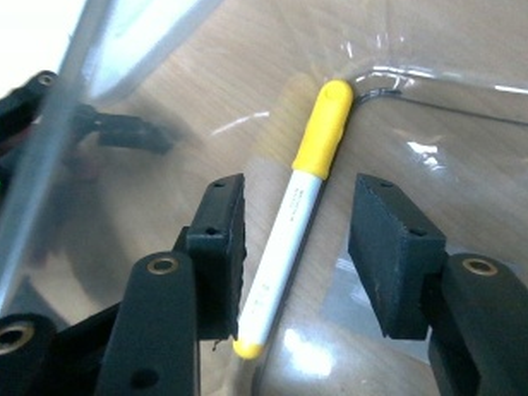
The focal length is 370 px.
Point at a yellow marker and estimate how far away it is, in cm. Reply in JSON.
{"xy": [326, 124], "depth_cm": 17.4}
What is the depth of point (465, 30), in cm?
17.4
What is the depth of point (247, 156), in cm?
20.4
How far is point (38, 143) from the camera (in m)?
0.176
